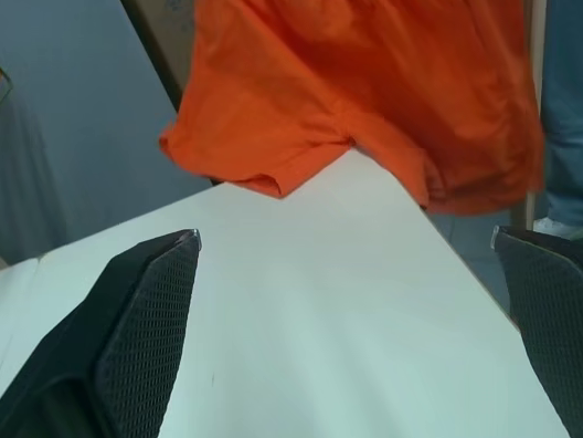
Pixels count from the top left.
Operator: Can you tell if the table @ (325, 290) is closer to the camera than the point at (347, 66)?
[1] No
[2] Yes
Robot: [2]
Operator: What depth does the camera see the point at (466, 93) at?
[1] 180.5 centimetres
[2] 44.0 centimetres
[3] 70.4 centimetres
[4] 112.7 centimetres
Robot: [2]
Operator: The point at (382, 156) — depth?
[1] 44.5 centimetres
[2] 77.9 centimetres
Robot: [1]
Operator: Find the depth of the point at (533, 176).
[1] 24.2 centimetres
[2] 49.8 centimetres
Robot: [2]
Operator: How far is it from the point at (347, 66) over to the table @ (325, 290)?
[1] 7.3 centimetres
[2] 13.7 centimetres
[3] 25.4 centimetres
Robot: [3]
